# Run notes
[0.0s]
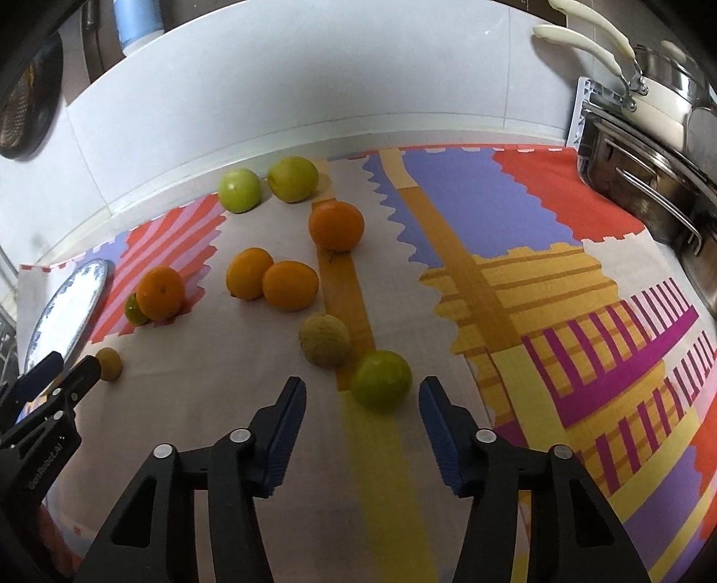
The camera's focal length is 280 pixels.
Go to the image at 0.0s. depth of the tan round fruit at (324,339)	0.137m
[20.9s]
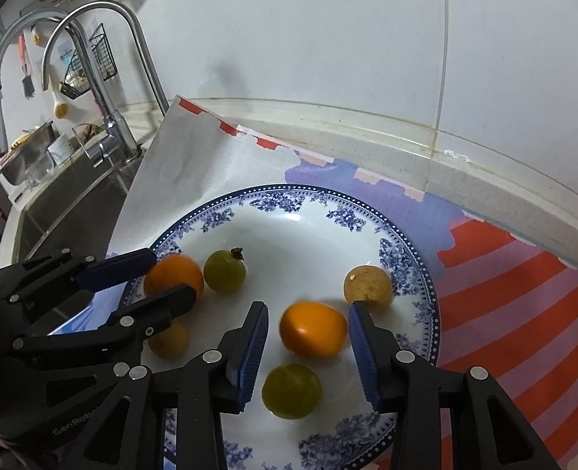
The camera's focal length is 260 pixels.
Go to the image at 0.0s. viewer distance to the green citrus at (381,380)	0.121m
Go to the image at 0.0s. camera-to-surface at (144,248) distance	0.256m
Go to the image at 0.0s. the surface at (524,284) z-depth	0.175m
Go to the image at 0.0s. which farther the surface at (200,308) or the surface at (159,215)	the surface at (159,215)
